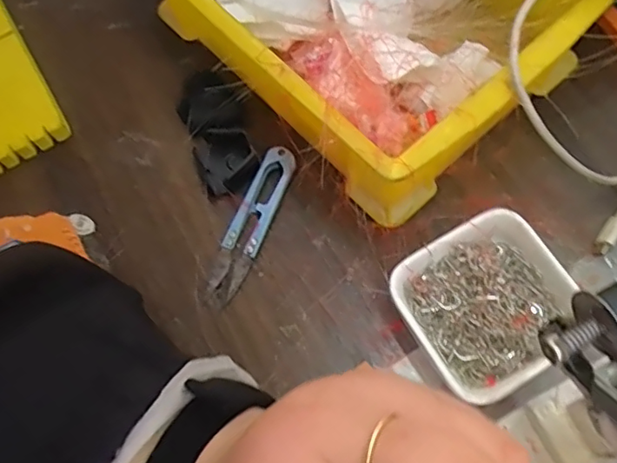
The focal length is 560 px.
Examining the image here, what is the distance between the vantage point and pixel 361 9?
32.8cm

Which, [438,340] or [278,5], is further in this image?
[278,5]

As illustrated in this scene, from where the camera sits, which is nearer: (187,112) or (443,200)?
(443,200)

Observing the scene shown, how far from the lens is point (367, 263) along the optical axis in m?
0.323

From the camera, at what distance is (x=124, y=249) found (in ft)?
1.125

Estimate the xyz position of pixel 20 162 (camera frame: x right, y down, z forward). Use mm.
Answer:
(-181, -43, 377)

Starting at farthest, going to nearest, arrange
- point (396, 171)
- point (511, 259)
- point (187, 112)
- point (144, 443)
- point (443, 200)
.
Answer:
point (187, 112) → point (443, 200) → point (511, 259) → point (396, 171) → point (144, 443)

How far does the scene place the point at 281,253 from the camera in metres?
0.330

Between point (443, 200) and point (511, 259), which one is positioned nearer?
point (511, 259)

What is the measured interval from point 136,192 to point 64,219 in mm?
43

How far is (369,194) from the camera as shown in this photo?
0.322m

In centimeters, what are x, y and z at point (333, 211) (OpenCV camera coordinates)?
(1.6, -1.1, 33.3)

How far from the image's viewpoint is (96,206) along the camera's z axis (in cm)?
35.6

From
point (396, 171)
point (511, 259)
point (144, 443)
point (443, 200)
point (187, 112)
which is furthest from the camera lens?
point (187, 112)

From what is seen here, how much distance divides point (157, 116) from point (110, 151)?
3.7cm

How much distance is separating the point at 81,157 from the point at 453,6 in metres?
0.260

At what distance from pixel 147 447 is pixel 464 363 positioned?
0.156 metres

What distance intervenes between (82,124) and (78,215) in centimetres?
7.0

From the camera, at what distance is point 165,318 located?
321 mm

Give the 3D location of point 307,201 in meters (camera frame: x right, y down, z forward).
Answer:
(0.000, -0.018, 0.340)

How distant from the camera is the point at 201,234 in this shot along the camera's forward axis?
34.0 centimetres

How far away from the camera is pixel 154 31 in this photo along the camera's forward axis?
0.412m

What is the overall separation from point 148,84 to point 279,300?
17.9cm
